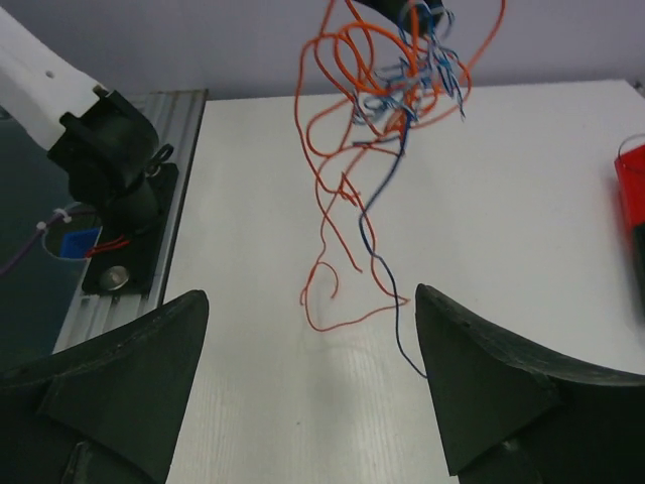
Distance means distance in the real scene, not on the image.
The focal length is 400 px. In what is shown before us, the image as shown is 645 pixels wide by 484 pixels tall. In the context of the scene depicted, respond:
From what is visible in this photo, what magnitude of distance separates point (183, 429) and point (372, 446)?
0.513 ft

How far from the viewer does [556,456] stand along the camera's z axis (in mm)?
63

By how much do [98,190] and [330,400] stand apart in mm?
290

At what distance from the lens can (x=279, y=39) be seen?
23.49 inches

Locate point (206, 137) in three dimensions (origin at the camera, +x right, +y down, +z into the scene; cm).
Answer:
(-17.2, -15.6, 57.8)

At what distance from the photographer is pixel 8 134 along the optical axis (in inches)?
23.48

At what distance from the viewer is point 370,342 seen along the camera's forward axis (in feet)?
1.227

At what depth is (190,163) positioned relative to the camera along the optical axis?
54.5cm

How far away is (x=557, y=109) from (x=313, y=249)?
1.488 ft

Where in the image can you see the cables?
(373, 112)

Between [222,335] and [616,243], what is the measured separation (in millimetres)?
437

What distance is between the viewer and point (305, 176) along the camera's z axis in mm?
519

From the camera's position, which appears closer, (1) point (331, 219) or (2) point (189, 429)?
(2) point (189, 429)

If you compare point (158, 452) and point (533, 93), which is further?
point (533, 93)

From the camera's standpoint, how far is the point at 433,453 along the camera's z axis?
314 mm

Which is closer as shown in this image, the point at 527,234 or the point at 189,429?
the point at 189,429

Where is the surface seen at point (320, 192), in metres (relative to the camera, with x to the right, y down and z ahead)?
(-0.004, -0.066, 0.501)

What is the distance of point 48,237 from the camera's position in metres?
0.462
